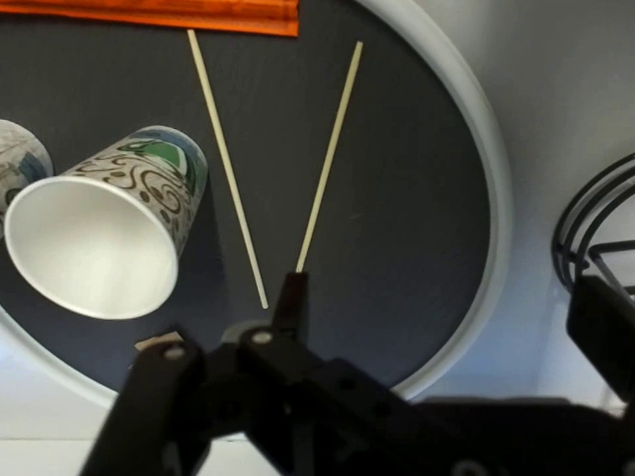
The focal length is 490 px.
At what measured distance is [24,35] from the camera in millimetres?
327

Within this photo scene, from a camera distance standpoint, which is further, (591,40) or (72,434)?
(72,434)

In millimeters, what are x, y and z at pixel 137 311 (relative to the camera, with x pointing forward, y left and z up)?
(288, 104, -42)

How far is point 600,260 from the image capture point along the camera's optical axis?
0.364 meters

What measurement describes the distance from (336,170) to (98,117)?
169mm

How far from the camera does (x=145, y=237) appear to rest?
27.5cm

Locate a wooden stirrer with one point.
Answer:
(331, 149)

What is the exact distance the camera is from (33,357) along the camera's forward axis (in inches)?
18.39

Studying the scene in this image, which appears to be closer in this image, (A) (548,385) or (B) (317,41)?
(B) (317,41)

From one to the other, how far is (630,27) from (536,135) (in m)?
0.082

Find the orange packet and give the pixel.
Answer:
(185, 13)

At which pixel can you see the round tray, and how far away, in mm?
[499, 171], 336 mm

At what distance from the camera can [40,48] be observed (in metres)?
0.329

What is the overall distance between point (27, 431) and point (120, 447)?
623 millimetres

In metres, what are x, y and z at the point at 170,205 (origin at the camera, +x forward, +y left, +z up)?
(0.276, 0.081, 0.018)

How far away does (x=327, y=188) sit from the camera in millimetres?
359

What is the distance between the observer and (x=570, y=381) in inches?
17.60

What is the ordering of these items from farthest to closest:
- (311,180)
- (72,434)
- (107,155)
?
(72,434) > (311,180) > (107,155)

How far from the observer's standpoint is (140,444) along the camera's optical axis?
83mm

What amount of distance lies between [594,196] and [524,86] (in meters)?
0.099
